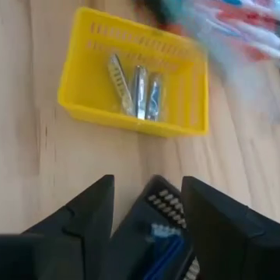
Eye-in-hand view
How far the fingers are from the black bin seen at (155, 206)? Measure in inches. A rough figure will do. Digits only.
Answer:
7
how far ahead along the gripper direction is the yellow bin seen at (77, 97)
Measure in inches. A rough figure will do. Digits only.
Answer:
7
Shift the hand to face the yellow bin seen at (77, 97): how much over and up or down? Measure in inches. A rough figure will do.
Answer:
left by 3, up by 0
